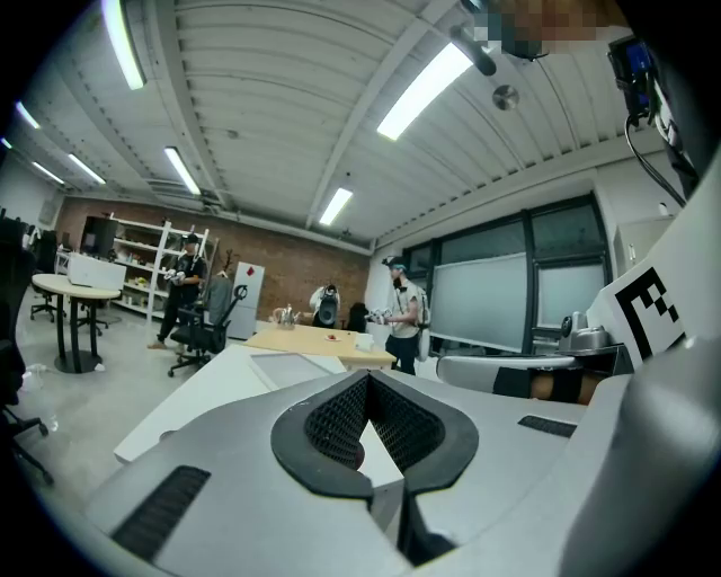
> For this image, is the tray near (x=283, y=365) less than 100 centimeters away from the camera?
Yes
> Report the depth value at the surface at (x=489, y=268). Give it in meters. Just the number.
2.110
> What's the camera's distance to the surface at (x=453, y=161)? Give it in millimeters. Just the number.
1619
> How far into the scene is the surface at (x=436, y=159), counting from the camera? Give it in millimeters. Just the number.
1634
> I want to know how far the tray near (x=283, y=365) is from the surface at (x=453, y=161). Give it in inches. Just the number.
98.7
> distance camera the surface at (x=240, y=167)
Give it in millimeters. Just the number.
2017
